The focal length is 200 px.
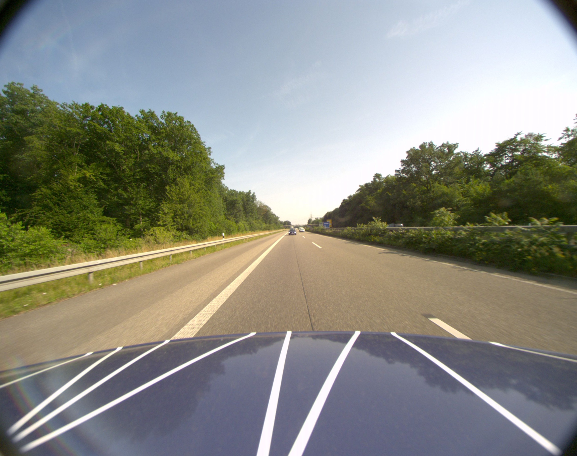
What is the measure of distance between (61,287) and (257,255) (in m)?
8.53

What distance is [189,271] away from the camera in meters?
8.44

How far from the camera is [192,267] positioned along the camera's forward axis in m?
9.42

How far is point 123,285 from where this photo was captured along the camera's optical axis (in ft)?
21.4

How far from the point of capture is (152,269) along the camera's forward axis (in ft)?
27.5

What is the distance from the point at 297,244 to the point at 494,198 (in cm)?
3281

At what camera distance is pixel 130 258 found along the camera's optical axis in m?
7.71

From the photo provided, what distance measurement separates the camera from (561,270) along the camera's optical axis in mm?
5230

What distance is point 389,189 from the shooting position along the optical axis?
2703 inches

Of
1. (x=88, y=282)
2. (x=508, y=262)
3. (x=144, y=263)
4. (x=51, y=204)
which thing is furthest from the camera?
(x=51, y=204)

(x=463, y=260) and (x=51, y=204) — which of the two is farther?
(x=51, y=204)

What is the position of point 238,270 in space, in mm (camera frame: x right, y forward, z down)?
(-2102, 8304, 1661)

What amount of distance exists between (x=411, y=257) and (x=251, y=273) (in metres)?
8.11

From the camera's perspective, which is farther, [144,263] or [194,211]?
[194,211]

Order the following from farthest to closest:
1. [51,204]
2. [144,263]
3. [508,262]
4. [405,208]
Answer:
[405,208] > [51,204] > [144,263] > [508,262]

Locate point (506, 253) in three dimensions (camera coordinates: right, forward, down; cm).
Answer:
(711, 666, 75)

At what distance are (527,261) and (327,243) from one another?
13975 millimetres

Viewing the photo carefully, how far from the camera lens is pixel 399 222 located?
2687 inches

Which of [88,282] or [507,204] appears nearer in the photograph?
[88,282]

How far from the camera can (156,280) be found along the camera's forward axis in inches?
280

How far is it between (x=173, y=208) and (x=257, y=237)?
14.0 metres

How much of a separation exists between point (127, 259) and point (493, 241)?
15.4 m

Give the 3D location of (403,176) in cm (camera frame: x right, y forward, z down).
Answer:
(3146, 5610, -1485)
